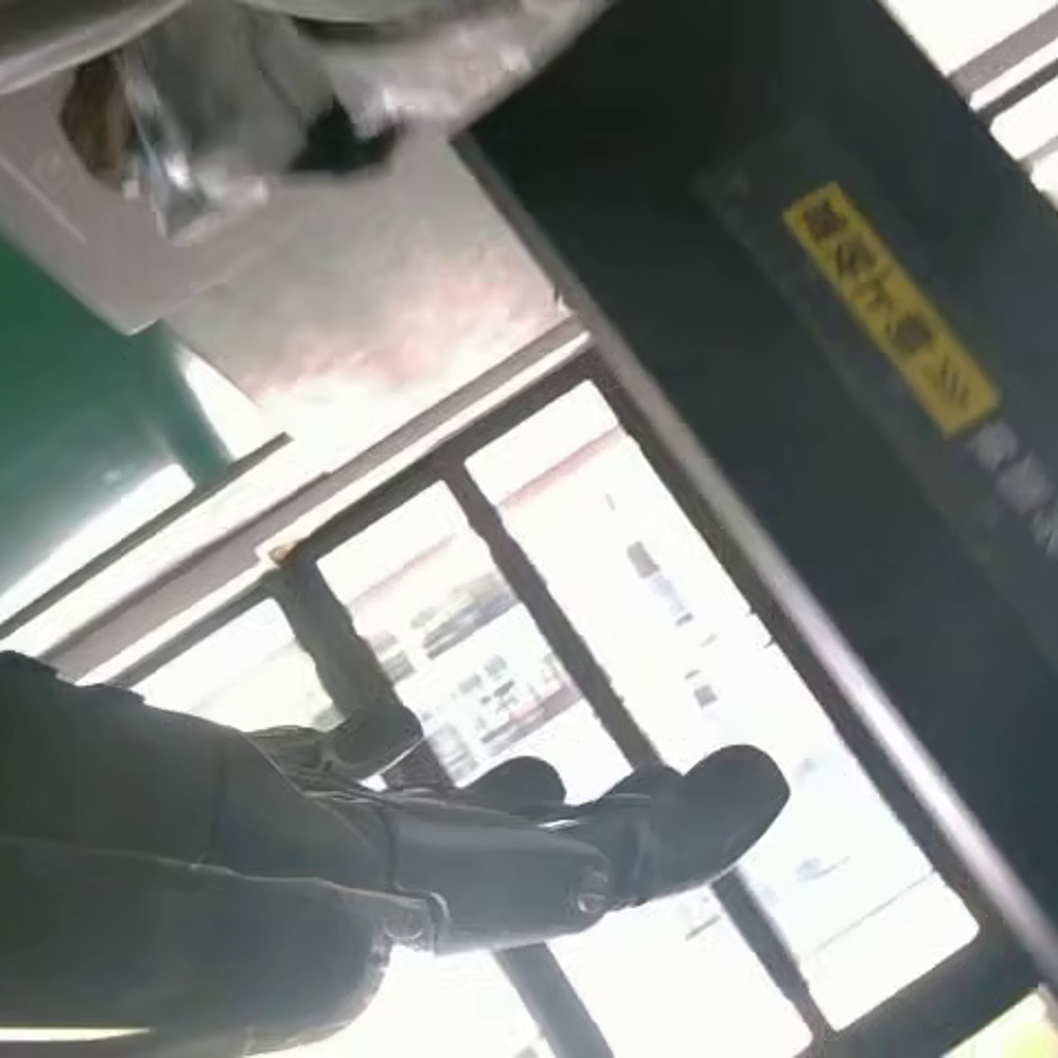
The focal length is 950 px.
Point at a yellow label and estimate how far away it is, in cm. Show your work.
Pixel: (887, 303)
Edge pixels: (808, 197), (978, 422)
Span in the image = √((978 − 808)² + (422 − 197)²) = 282 px
Real span ≈ 7.3 cm
Depth = focal length × real span / span in the image = 950 × 7.3 / 282 = 24.6 cm
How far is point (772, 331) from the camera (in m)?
0.252
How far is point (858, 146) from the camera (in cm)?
24.6
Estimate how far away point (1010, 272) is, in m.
0.239
